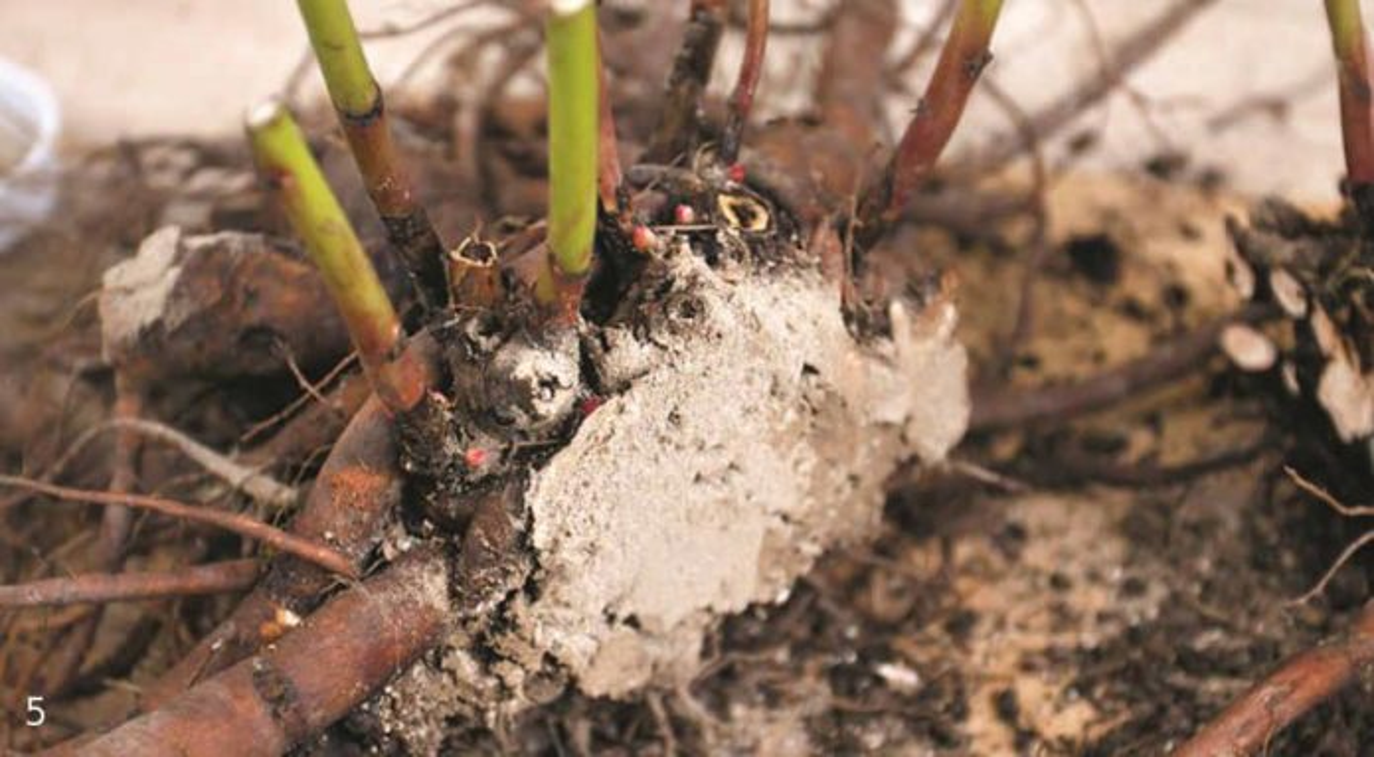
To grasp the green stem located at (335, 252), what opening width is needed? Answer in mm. 9 mm
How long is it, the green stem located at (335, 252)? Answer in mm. 62 mm
